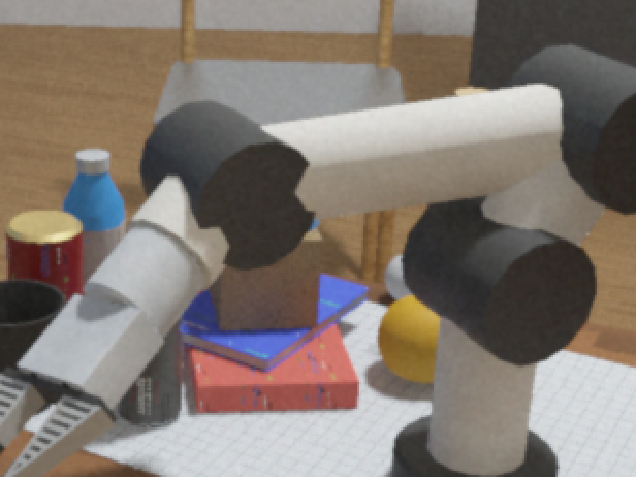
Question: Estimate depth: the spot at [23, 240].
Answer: 1.092 m.

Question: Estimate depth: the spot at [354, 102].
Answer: 2.388 m.

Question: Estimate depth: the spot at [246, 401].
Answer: 1.082 m.

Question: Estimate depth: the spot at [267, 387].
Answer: 1.080 m.

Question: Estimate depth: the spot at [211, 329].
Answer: 1.136 m.

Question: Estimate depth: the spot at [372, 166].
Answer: 0.885 m.

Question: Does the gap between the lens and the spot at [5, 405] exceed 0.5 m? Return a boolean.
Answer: True

